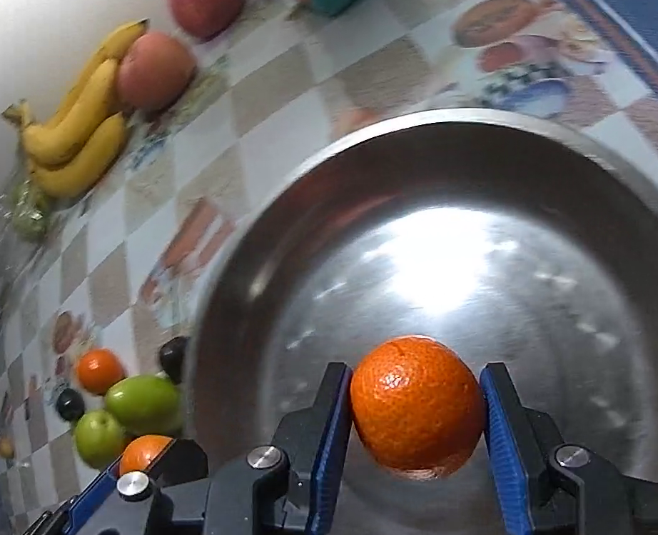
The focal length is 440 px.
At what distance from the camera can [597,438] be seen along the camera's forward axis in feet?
0.434

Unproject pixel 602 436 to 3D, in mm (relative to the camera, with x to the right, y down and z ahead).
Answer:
(100, 65, 132)

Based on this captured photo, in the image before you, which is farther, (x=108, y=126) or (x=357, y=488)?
(x=108, y=126)

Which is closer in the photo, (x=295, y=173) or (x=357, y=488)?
(x=357, y=488)

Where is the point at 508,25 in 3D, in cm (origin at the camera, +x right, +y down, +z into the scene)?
(9.5, -13.8, 20.4)

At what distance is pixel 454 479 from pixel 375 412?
0.088 meters

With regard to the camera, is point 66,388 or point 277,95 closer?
point 277,95

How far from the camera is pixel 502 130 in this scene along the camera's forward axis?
15.7 centimetres

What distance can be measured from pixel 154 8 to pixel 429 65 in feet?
1.179

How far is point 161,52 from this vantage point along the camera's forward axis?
330 mm

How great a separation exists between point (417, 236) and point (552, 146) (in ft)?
0.248

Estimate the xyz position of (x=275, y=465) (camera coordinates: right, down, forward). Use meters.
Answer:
(-0.011, 0.038, 0.078)

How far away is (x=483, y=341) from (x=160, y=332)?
21.3cm

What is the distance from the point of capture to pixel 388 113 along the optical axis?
22.7cm

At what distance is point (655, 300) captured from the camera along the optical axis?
125 millimetres

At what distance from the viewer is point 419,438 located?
9.5 centimetres

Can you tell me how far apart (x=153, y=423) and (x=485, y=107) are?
242 millimetres

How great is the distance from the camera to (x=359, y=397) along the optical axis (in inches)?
4.20

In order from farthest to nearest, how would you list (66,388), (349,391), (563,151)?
(66,388), (563,151), (349,391)

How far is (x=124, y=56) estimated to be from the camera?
0.366 m

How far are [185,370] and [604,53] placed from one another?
0.267 m

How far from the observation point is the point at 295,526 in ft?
0.218

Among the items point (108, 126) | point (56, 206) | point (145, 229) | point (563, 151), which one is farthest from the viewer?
point (56, 206)
